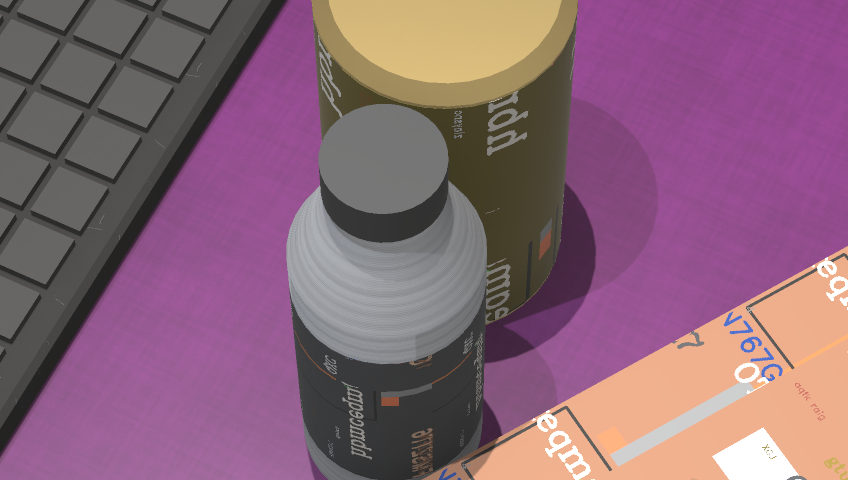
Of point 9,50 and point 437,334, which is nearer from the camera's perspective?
point 437,334

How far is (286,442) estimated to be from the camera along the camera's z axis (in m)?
0.731

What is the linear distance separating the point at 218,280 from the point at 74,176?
0.050 m

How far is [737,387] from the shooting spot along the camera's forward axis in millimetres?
717

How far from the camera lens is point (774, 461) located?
0.705 meters

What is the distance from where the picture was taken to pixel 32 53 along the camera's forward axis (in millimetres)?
776

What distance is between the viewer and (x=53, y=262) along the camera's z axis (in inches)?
29.14

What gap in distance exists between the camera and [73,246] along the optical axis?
0.745 m

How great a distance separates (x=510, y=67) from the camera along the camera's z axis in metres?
0.646

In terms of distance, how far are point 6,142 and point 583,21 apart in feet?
0.575

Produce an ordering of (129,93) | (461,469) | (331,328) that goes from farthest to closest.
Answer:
1. (129,93)
2. (461,469)
3. (331,328)

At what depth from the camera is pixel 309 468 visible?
0.727 m

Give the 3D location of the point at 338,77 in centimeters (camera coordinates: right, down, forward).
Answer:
(-2.1, -4.0, 65.7)

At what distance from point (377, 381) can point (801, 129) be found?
18.5 cm

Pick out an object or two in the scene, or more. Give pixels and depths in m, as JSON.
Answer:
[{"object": "bottle", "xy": [388, 302], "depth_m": 0.633}]

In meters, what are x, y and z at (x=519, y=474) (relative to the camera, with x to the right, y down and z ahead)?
(0.025, 0.062, 0.704)

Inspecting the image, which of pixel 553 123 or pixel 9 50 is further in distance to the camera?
pixel 9 50

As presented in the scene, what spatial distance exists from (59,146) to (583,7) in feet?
0.537
